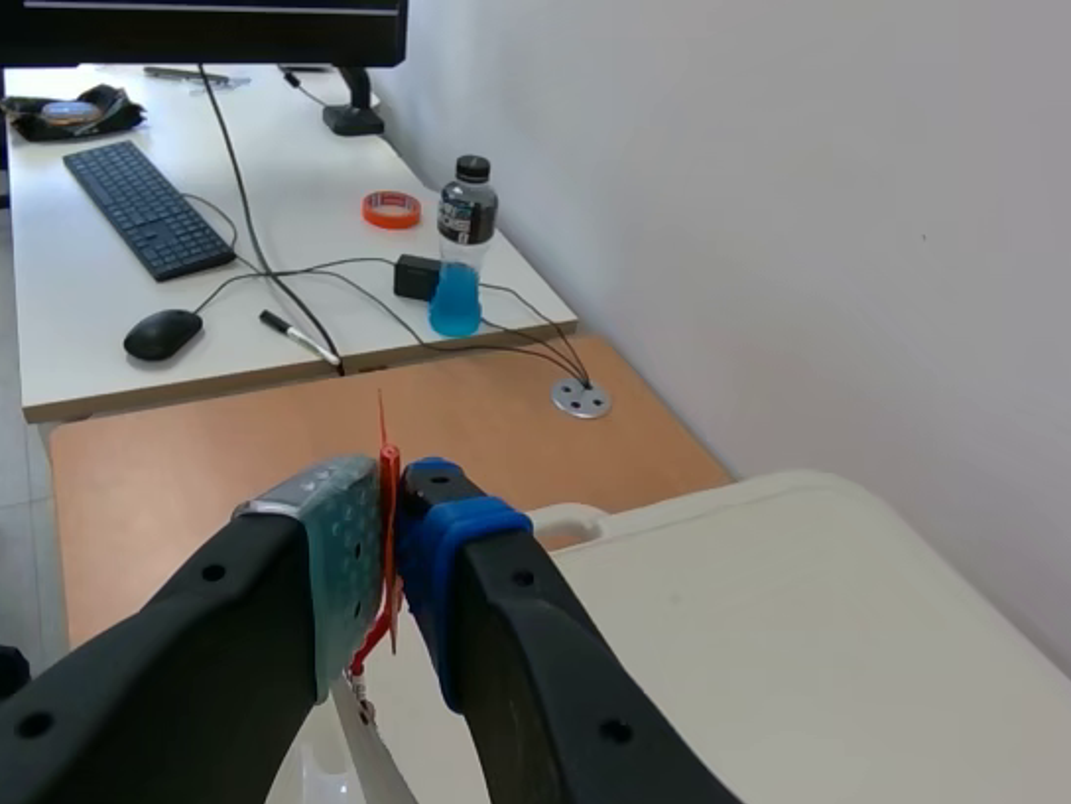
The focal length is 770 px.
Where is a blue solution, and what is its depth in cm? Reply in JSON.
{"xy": [457, 304], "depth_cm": 98.9}
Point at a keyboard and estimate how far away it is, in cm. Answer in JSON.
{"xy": [150, 215], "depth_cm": 110.9}
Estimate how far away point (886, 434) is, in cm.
69.3
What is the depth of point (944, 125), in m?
0.589
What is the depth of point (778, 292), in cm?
77.3
